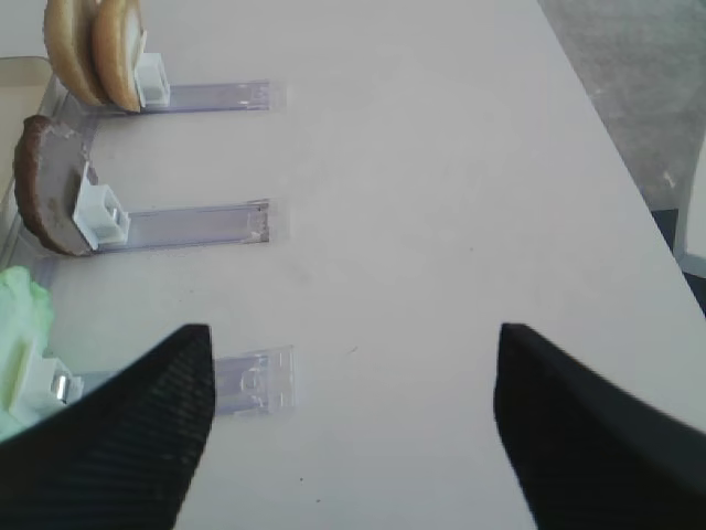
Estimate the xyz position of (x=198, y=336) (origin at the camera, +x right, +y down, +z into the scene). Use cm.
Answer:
(-3.2, 1.8, 11.0)

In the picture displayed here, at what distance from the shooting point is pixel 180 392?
99 mm

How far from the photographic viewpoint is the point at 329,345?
0.31 meters

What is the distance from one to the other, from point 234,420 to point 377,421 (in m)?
0.07

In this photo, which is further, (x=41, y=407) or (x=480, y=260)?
(x=480, y=260)

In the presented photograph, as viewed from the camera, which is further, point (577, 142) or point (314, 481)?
point (577, 142)

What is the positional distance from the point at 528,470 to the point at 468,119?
37.2 cm

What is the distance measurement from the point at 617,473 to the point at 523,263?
293 mm

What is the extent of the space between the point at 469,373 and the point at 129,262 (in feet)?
0.71

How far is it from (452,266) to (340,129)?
0.15 meters

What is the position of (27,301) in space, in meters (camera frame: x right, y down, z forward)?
(-0.154, 0.025, 0.254)

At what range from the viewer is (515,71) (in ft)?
1.58

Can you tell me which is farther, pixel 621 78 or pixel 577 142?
pixel 621 78

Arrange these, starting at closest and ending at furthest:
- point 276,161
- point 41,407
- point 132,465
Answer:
1. point 132,465
2. point 41,407
3. point 276,161

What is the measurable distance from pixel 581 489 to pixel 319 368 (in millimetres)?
224

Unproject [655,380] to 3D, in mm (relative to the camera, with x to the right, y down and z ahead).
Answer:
(172, 76, 312)

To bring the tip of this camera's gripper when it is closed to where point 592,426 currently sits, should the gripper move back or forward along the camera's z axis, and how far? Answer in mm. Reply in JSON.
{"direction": "back", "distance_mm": 42}

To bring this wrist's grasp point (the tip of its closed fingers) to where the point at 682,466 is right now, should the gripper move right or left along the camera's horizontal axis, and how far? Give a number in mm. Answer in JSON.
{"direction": "right", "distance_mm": 40}

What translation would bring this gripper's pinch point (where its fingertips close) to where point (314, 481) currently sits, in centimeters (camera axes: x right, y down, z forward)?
(-2.0, 9.0, 14.4)

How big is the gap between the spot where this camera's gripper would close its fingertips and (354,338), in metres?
0.19

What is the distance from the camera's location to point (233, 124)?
1.382ft

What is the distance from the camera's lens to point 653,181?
1.45 meters

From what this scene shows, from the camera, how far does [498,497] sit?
269mm

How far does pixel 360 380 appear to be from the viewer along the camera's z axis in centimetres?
29.7

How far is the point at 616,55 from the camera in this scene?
178.0cm

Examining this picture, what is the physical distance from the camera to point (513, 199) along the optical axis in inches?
15.35

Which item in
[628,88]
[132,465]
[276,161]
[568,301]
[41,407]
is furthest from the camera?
[628,88]
